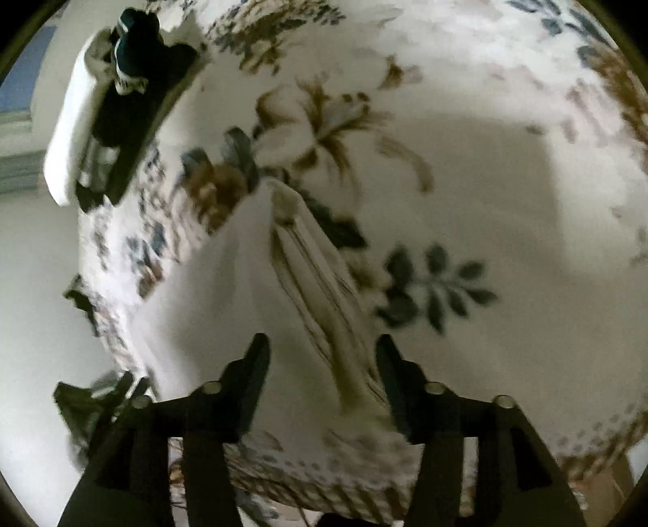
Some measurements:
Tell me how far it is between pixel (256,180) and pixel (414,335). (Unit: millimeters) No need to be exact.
Around 157 mm, point to point.
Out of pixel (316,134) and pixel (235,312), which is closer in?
pixel (316,134)
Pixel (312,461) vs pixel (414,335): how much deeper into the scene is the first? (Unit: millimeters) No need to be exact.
Pixel (312,461) sits 54 mm further back.
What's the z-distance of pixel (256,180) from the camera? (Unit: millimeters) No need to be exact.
That's 181 mm.
